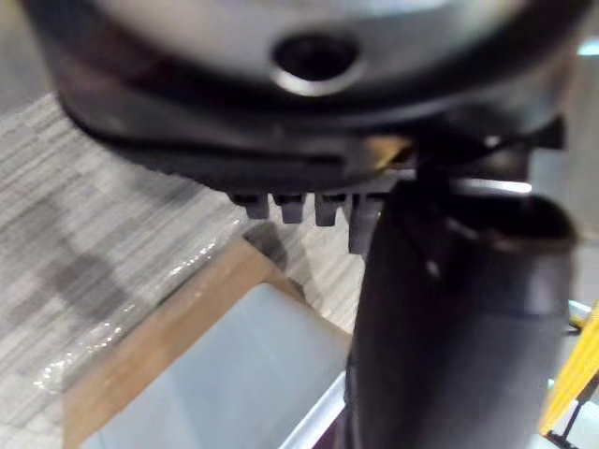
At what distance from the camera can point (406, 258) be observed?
0.05m

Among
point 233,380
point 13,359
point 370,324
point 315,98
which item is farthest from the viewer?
point 13,359

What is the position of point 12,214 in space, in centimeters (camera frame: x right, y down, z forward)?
(-53.7, -4.6, 49.4)

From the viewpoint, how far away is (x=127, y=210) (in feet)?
2.00

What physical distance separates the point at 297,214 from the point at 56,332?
0.77 meters

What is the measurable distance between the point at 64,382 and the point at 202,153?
92.7 cm

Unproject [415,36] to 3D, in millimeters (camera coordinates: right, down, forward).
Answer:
(15, -29, 39)

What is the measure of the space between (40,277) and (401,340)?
759mm

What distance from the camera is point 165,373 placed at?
55.1cm

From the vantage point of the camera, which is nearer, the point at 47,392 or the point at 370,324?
the point at 370,324

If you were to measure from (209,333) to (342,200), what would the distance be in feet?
1.78

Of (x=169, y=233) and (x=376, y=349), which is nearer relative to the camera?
(x=376, y=349)

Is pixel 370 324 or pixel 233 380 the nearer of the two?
pixel 370 324

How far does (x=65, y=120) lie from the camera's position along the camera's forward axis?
0.49 meters

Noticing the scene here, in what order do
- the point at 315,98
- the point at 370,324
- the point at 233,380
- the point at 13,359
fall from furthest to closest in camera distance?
the point at 13,359, the point at 233,380, the point at 370,324, the point at 315,98

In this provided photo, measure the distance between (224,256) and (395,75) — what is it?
0.73 m

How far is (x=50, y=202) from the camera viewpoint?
0.52 meters

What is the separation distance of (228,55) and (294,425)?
0.43m

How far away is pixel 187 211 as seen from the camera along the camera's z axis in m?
0.70

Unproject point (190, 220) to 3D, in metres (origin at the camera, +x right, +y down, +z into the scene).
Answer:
(-0.307, -0.050, 0.709)

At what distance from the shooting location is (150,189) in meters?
0.62

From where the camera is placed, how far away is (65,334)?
0.64 metres

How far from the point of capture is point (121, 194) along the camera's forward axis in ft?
1.94
